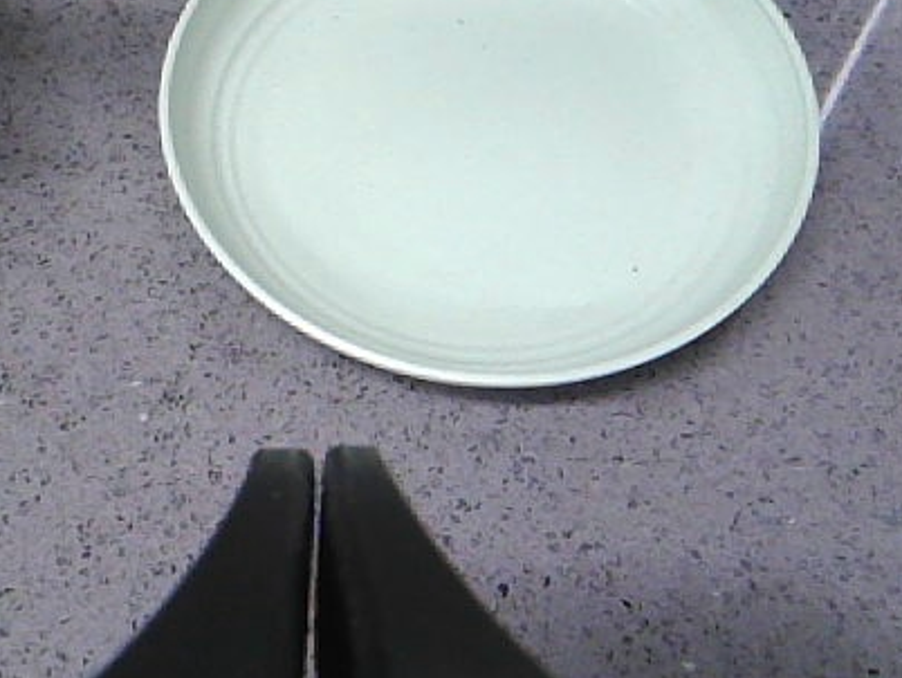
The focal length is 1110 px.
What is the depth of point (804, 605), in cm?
28.8
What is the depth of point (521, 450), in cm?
30.9
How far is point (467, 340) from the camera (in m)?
0.313
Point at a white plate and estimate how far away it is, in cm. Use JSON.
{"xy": [492, 129], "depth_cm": 35.9}
